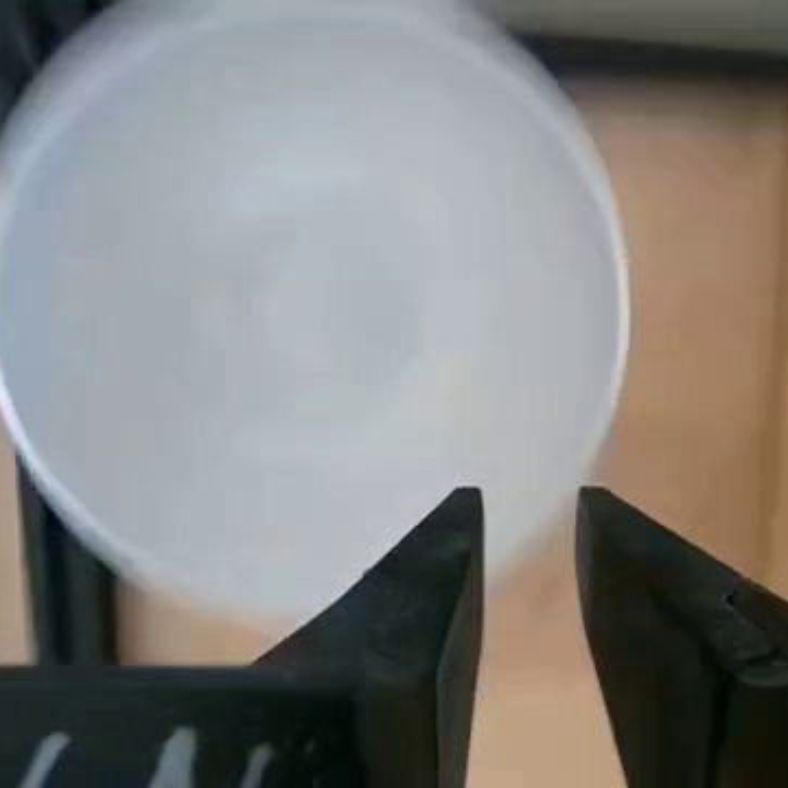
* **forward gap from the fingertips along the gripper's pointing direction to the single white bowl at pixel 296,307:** 13 cm
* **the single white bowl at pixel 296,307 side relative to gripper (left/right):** Left
